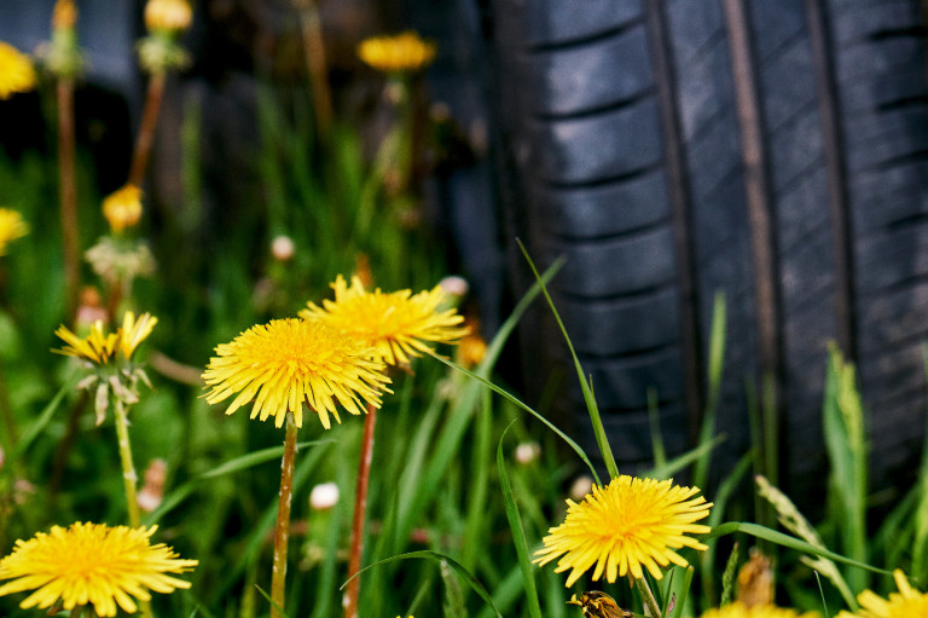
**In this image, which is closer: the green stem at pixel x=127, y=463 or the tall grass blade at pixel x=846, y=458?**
green stem

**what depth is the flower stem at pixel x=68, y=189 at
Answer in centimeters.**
49.7

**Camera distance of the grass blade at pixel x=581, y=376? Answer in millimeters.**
288

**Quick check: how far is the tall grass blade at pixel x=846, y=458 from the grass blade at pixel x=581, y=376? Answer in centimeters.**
14.1

